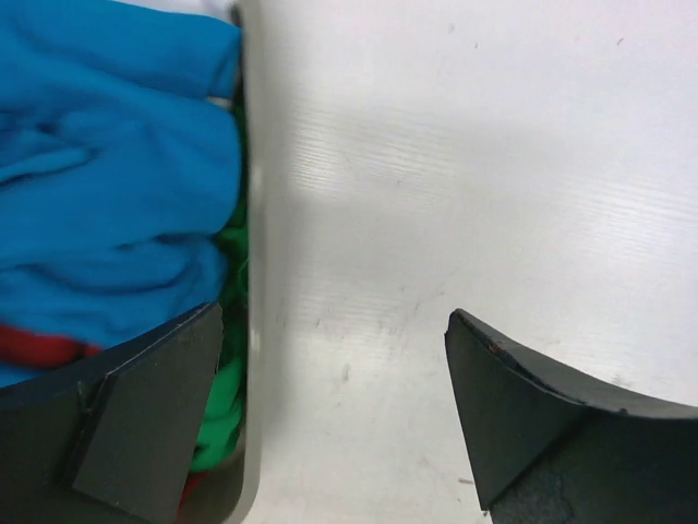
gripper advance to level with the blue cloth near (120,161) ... 7 centimetres.
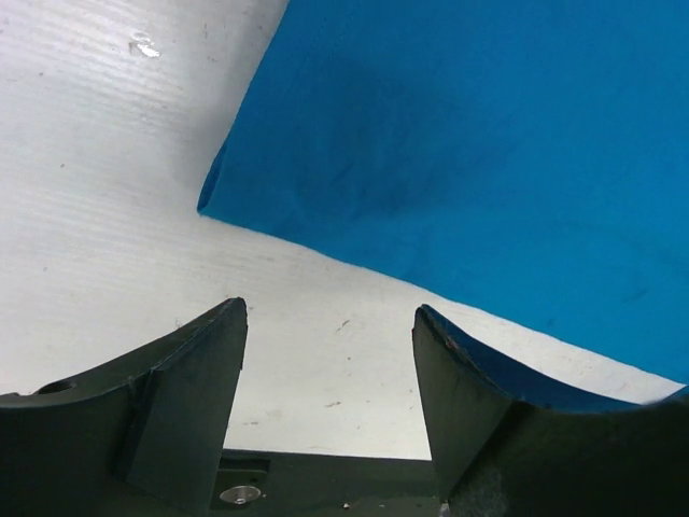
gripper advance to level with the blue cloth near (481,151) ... 6 centimetres.
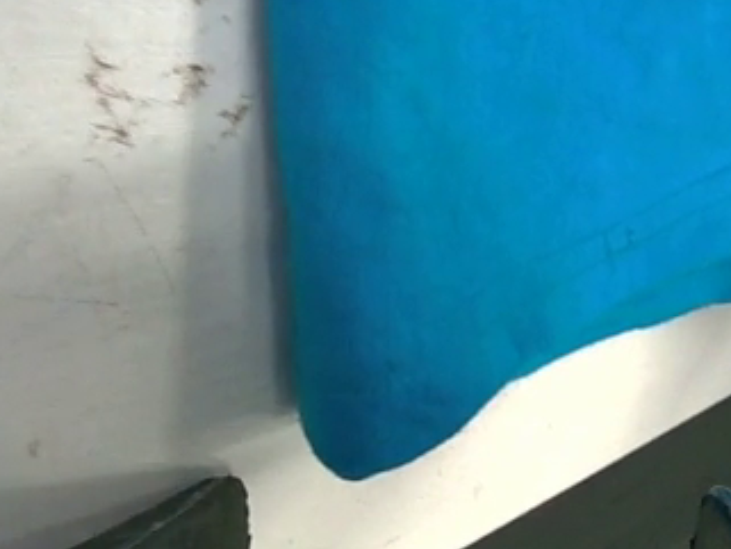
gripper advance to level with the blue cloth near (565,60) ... 6 centimetres.
